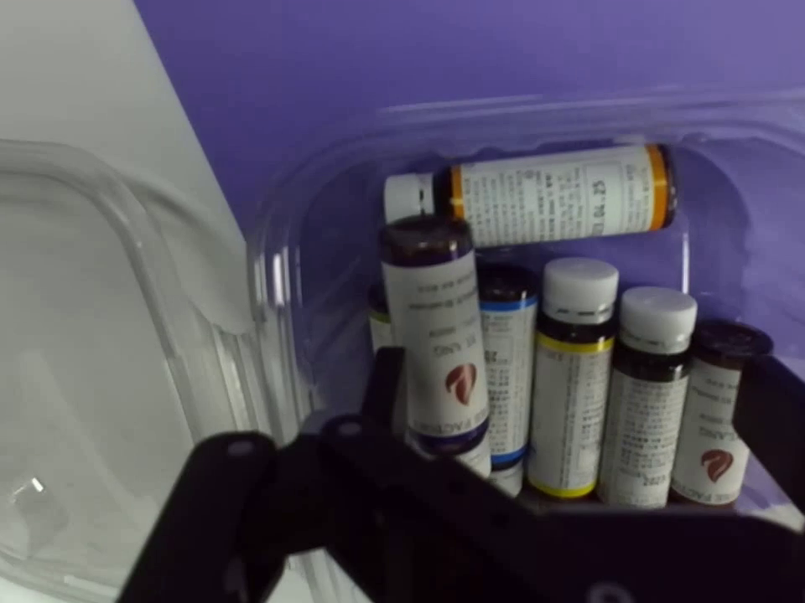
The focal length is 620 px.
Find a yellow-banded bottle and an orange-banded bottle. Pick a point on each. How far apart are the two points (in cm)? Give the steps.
Yellow-banded bottle: at (574, 409), depth ≈ 18.5 cm
Orange-banded bottle: at (561, 198), depth ≈ 15.8 cm
Offset in the image plane ≈ 6.0 cm
Depth offset = 18.5 − 15.8 = 2.7 cm
Total distance = √(offset in the image plane² + depth offset²) = √(6.0² + 2.7²) = 6.6 cm
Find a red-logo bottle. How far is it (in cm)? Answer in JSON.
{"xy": [434, 335], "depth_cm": 15.1}
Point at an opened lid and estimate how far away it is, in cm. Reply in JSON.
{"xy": [45, 335], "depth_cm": 21.3}
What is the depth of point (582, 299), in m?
0.173
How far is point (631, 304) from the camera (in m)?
0.181
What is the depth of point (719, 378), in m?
0.183
